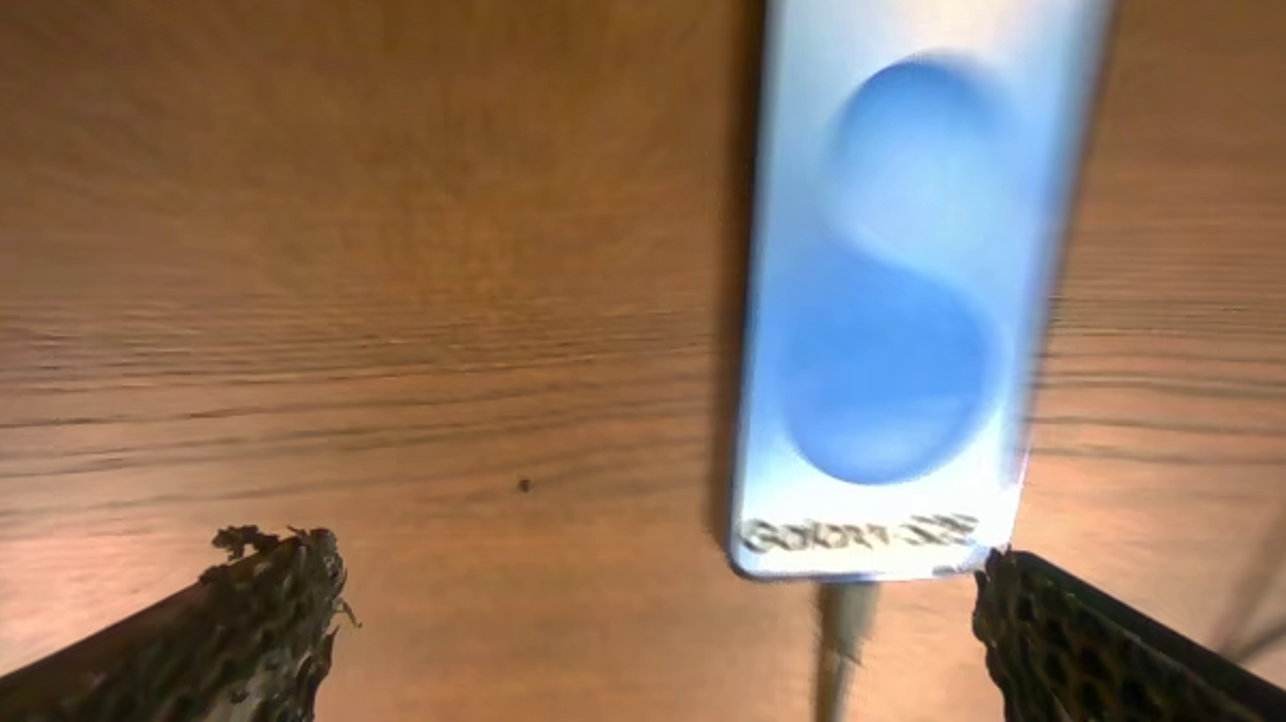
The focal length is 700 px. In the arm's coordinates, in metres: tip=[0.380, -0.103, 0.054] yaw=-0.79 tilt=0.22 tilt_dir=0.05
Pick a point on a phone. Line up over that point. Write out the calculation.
Phone: at (931, 67)
Where the gripper would land: (625, 400)
Offset right in the image ≈ 0.061 m
Offset up in the image ≈ 0.072 m
Image right, in the arm's axes = (cos(yaw), sin(yaw)) = (cos(-0.79), sin(-0.79)) = (0.704, -0.710)
Image up, in the arm's axes = (-sin(yaw), cos(yaw)) = (0.710, 0.704)
Move = offset right · image right + offset up · image up = 0.061 · (0.704, -0.710) + 0.072 · (0.710, 0.704) = (0.094, 0.007) m
Target = tip + move = (0.380, -0.103) + (0.094, 0.007) = (0.474, -0.096) m
Length of the move = √(0.094² + 0.007²) = 0.094 m
Lined up before moving (within 0.02 m)? 0.094 ≥ 0.02, so no
